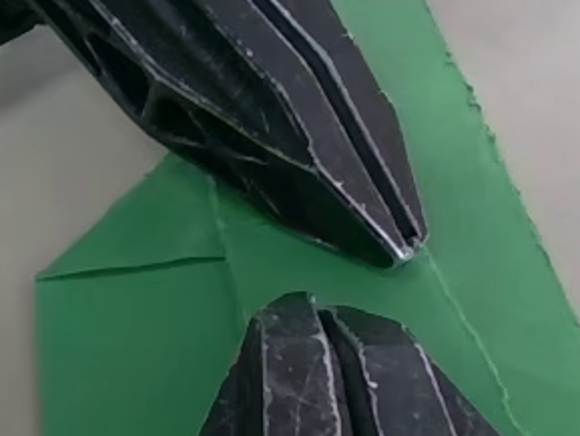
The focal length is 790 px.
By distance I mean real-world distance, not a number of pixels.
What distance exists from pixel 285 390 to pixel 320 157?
0.04 meters

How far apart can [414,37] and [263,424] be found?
9.2 cm

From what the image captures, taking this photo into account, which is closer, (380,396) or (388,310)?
(380,396)

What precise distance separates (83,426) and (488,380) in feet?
0.17

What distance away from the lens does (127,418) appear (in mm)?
101

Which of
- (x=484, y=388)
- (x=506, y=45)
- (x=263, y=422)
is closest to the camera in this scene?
(x=263, y=422)

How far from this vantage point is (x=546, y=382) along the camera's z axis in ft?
0.34

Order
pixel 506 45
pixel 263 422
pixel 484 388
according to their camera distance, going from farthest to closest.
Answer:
pixel 506 45 → pixel 484 388 → pixel 263 422

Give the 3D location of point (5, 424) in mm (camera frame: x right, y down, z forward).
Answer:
(-38, 27, 103)

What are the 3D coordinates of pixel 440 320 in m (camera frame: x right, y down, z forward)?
(0.020, 0.014, 0.107)

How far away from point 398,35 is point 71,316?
7.5 cm

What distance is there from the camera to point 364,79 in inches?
4.38

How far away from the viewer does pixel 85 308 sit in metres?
0.11

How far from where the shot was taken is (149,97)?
0.354ft

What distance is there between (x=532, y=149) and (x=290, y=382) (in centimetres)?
7.7

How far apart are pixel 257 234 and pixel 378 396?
4.8cm

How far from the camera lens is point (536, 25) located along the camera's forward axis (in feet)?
0.50

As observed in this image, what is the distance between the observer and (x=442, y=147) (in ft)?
0.41

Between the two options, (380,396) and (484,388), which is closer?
(380,396)

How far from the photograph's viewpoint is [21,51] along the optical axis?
0.482 ft

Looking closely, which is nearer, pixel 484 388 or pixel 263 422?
pixel 263 422

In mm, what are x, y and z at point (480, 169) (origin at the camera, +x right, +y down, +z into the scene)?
(30, -7, 124)

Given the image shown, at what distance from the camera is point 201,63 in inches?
4.12
